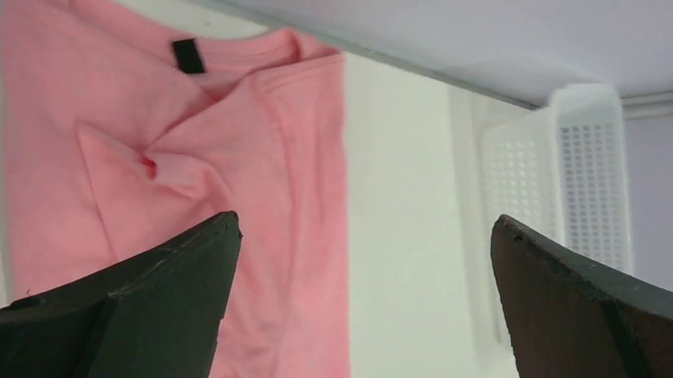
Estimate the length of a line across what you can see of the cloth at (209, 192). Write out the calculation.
Real size ~ 22.1 cm
Edge pixels: (5, 196), (344, 190)
Apparent size = sqrt((344 - 5)**2 + (196 - 190)**2) = 339 px
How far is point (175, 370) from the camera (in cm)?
10.1
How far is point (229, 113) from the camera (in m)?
0.289
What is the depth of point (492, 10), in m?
0.325
